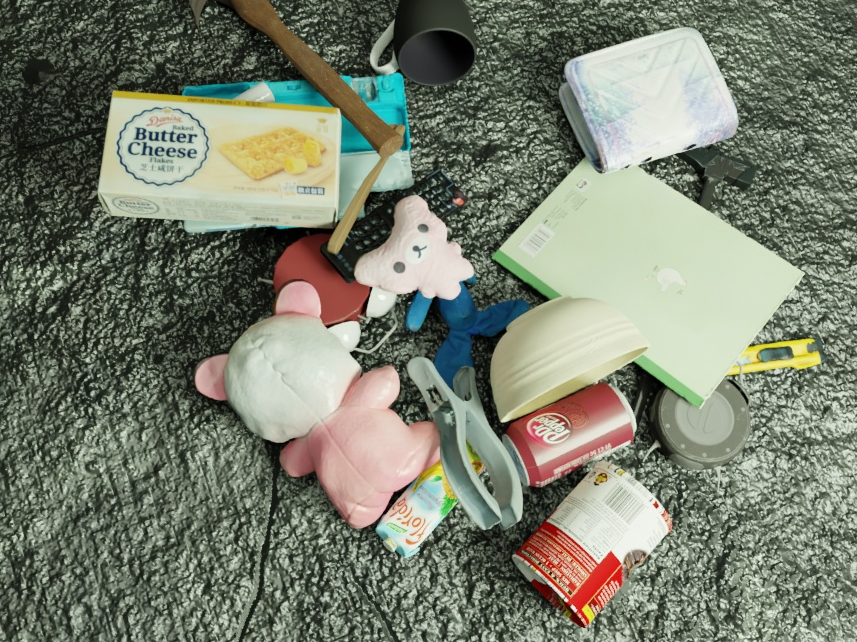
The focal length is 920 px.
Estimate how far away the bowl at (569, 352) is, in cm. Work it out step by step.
Endpoints: (494, 406), (644, 337)
Real size ≈ 14.9 cm
Size in pixels = √((644 − 494)² + (406 − 337)²) = 165 px
Depth = focal length × real size ÷ size in pixels = 920 × 14.9 ÷ 165 = 83.1 cm
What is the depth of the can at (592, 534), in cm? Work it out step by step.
Endpoints: (643, 486), (544, 597)
Real size ≈ 13.1 cm
Size in pixels = √((643 − 544)² + (597 − 486)²) = 149 px
Depth = focal length × real size ÷ size in pixels = 920 × 13.1 ÷ 149 = 80.9 cm
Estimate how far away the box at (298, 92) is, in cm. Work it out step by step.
Endpoints: (184, 94), (403, 79)
Real size ≈ 22.1 cm
Size in pixels = √((403 − 184)² + (94 − 79)²) = 220 px
Depth = focal length × real size ÷ size in pixels = 920 × 22.1 ÷ 220 = 92.4 cm
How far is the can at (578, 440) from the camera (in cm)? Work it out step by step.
Endpoints: (514, 460), (629, 404)
Real size ≈ 11.9 cm
Size in pixels = √((629 − 514)² + (460 − 404)²) = 128 px
Depth = focal length × real size ÷ size in pixels = 920 × 11.9 ÷ 128 = 85.5 cm
